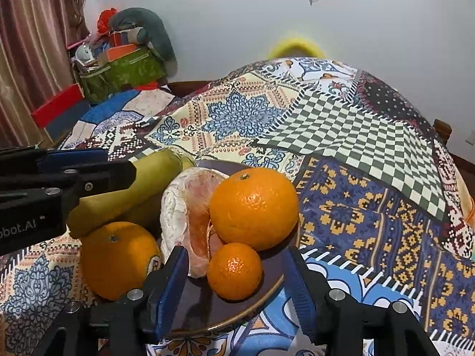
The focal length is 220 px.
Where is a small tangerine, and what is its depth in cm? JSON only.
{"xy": [234, 270], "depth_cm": 12.8}
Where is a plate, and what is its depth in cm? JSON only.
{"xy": [240, 313], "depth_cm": 12.2}
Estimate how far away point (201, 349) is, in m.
0.12
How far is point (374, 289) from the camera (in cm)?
13.4
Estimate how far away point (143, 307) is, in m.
0.07
